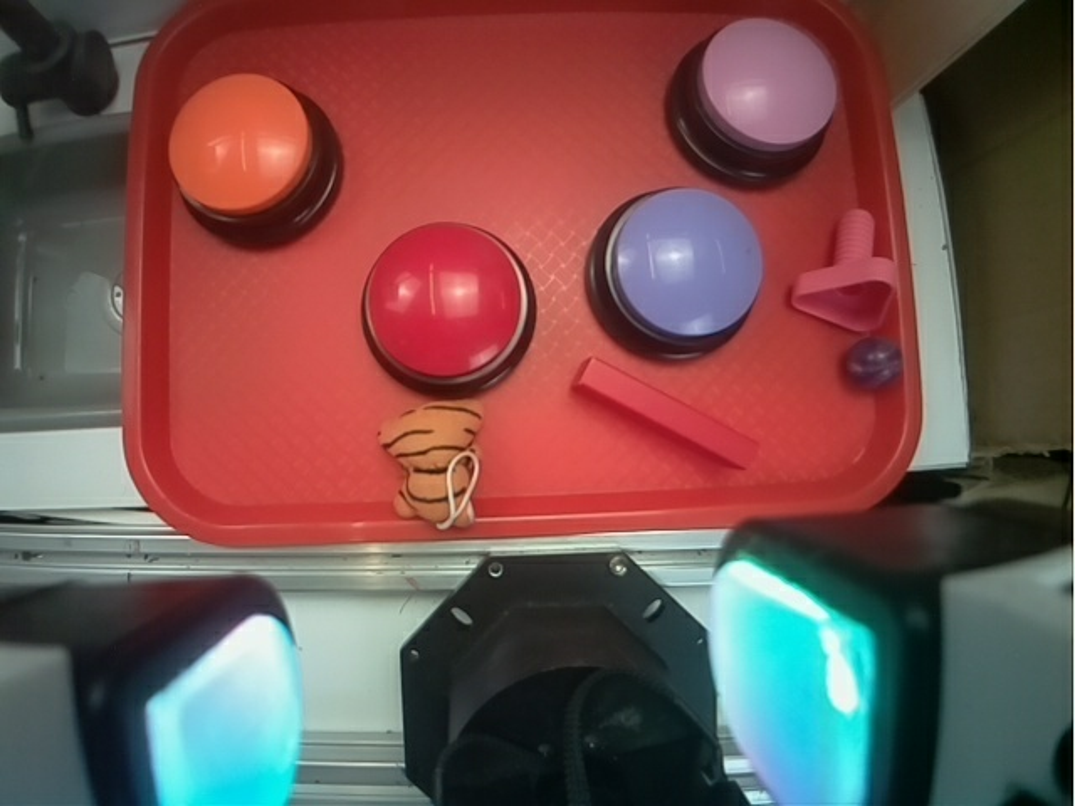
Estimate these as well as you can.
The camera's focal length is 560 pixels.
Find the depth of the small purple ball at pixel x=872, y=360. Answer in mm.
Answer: Maybe 278 mm.
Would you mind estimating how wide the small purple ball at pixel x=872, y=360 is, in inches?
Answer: Just about 1.1 in.
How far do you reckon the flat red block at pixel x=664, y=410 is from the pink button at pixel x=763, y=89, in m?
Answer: 0.165 m or so.
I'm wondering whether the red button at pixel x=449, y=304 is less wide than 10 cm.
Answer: yes
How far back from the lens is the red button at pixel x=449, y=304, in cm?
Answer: About 25.2 cm from the camera.
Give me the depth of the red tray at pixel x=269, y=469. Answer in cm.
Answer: Approximately 28.9 cm.
